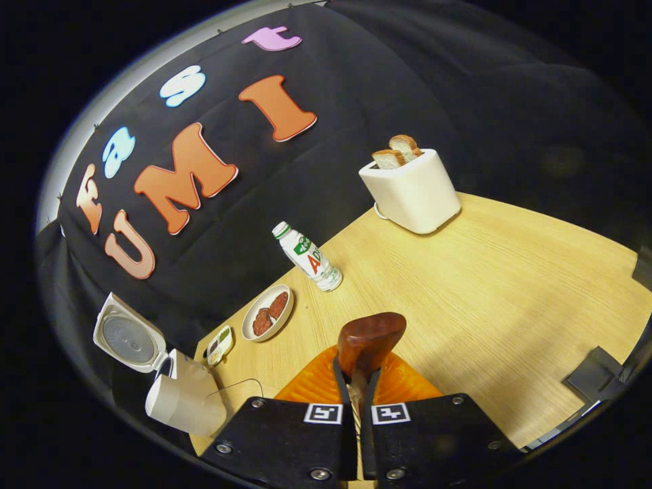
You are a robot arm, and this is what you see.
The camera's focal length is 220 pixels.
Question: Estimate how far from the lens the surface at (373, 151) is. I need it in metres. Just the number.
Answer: 0.65

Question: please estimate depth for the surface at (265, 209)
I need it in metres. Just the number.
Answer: 0.69

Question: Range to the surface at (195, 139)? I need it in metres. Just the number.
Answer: 0.53

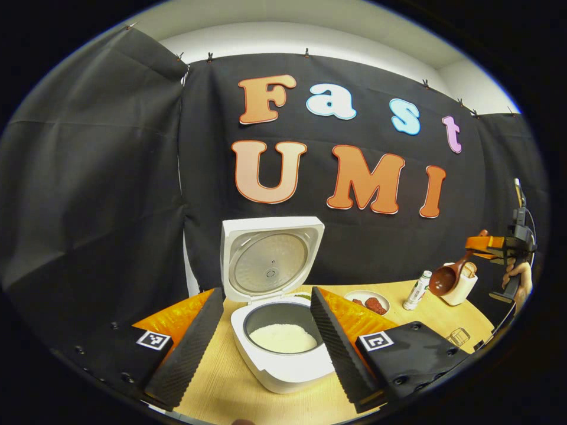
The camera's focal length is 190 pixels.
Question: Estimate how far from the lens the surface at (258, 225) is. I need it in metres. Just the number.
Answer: 0.32

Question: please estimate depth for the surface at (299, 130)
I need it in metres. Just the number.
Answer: 0.71

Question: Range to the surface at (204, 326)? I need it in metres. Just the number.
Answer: 0.10

